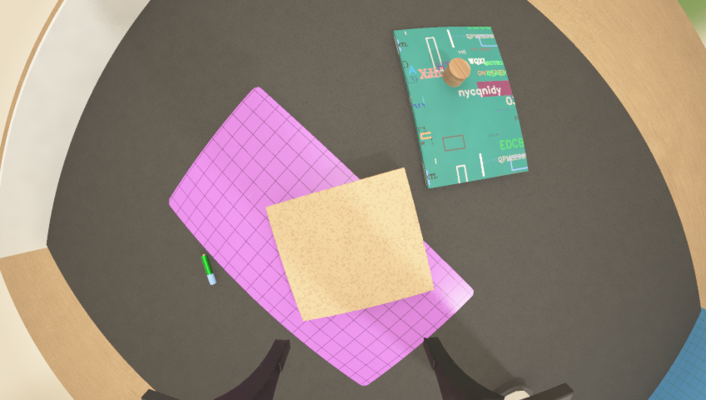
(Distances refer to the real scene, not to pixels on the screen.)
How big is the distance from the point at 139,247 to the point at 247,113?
0.981 feet

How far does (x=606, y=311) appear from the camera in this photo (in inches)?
12.99

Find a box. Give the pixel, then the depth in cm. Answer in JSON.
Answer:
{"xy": [351, 246], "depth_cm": 31.2}

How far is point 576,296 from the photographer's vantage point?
13.09 inches

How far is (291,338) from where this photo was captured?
0.357 m

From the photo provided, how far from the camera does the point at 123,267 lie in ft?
1.208

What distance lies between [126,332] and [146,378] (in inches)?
4.72

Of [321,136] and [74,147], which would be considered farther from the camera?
[74,147]

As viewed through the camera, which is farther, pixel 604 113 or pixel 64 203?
pixel 64 203

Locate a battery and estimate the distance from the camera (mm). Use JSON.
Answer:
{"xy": [208, 269], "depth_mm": 347}

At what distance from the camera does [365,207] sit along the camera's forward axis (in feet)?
1.014

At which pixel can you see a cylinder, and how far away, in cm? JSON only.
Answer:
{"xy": [456, 72], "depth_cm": 28.6}

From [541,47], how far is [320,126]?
374mm

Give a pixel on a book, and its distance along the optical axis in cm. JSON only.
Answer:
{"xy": [464, 113], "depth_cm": 31.9}

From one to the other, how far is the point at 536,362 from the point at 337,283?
38.7 cm

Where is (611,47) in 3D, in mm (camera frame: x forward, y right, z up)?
(1042, 1763, 1036)

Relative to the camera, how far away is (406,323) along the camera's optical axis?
34.5 centimetres

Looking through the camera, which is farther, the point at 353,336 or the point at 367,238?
the point at 353,336

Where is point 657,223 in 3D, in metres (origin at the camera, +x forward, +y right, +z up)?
(0.314, 0.645, -0.050)

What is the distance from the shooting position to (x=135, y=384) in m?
1.348

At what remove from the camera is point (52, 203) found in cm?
37.3
